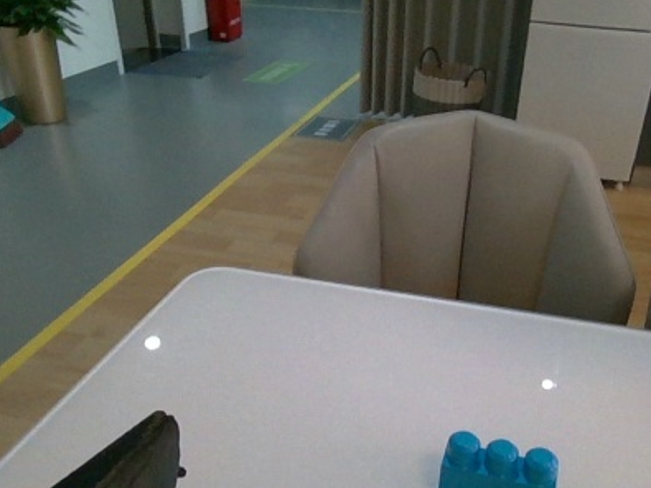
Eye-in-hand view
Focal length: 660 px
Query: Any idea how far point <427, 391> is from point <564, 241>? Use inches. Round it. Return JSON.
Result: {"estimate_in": 13}
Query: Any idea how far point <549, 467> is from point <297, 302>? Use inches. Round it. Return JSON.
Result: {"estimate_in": 17}
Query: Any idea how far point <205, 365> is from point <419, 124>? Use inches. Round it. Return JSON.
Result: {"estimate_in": 17}
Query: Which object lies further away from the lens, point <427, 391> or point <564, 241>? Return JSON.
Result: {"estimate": "point <564, 241>"}
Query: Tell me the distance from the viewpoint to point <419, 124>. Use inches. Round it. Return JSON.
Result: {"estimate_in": 36}
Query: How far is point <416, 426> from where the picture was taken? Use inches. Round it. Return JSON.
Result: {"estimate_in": 25}
